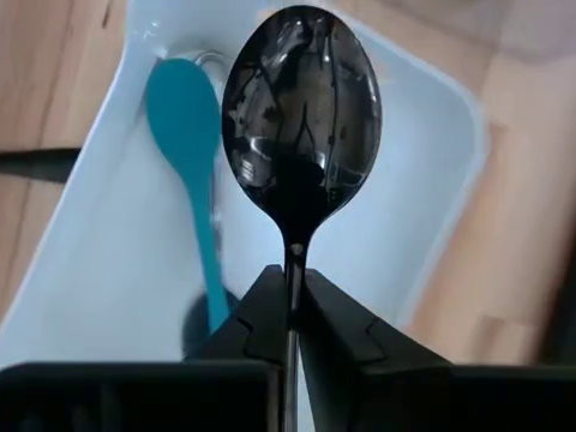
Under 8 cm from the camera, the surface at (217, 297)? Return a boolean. false
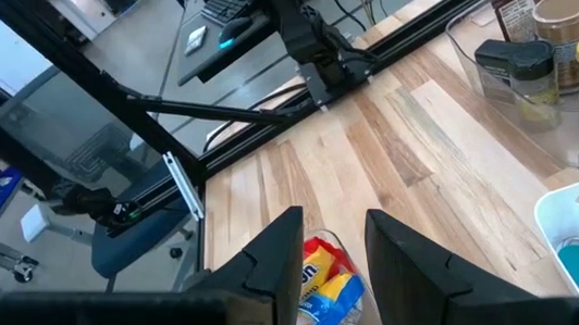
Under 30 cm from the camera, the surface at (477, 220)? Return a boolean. false
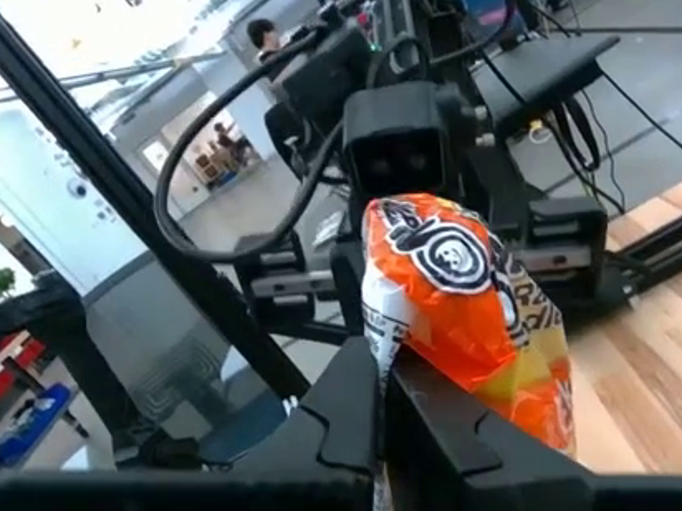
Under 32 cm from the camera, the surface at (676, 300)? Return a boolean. false
